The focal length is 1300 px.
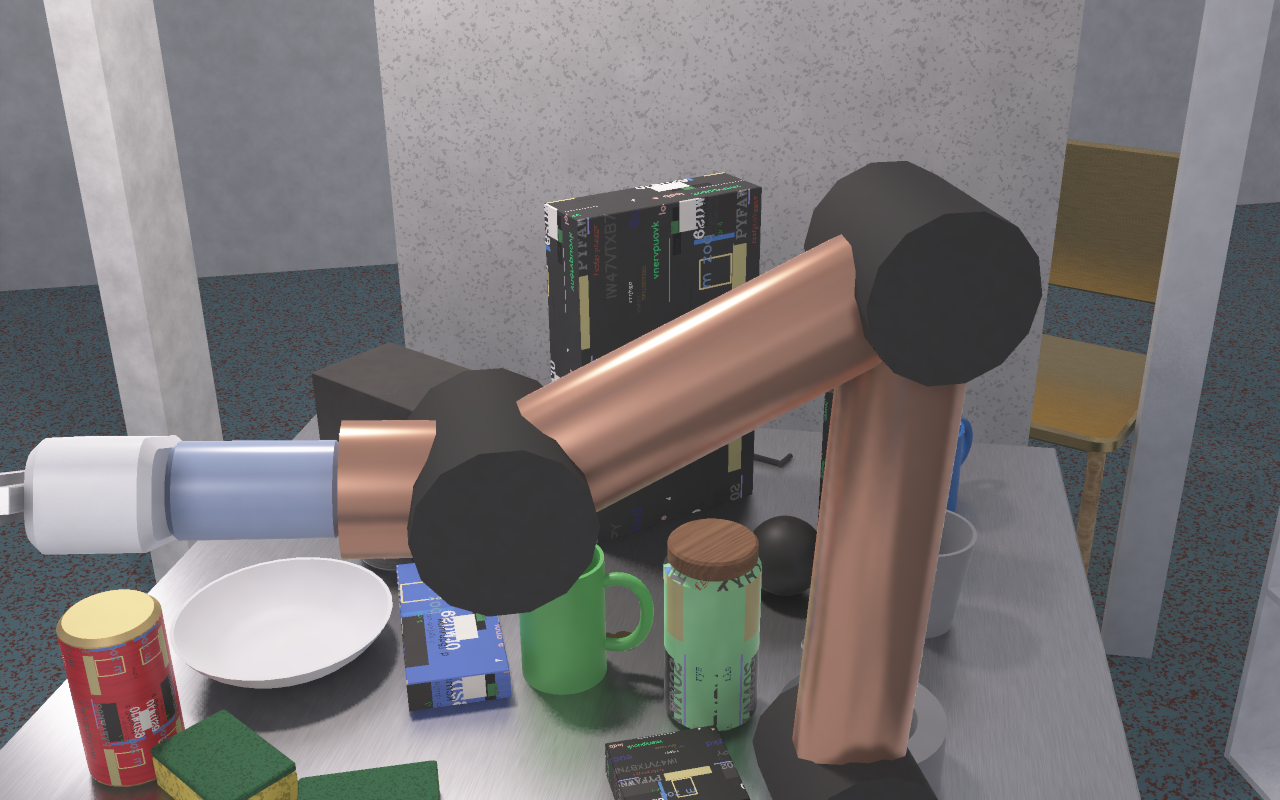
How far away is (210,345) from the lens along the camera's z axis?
3.79 m

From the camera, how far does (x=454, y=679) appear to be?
3.142 feet

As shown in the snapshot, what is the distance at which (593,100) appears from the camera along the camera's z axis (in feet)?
5.09

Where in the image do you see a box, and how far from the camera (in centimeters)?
[448, 649], 98.9 centimeters

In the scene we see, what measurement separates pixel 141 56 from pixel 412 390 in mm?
1244

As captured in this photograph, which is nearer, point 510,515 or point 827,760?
point 510,515

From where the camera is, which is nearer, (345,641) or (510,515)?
(510,515)

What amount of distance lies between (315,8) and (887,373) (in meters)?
3.83

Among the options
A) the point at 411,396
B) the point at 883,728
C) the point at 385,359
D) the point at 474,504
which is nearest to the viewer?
the point at 474,504

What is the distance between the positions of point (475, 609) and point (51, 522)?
180mm

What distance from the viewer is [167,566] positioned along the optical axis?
8.140 ft

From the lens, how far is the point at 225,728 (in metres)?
0.90

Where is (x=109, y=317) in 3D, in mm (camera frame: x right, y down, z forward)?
(-926, -144, 2273)

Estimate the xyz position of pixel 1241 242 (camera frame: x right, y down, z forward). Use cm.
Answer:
(211.3, -55.3, 457.4)

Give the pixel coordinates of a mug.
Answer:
(578,632)

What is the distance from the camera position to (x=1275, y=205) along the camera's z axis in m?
4.98

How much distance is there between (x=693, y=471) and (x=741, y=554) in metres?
0.32

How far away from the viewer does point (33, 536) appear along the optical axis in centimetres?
53.4

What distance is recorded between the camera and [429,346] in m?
1.73
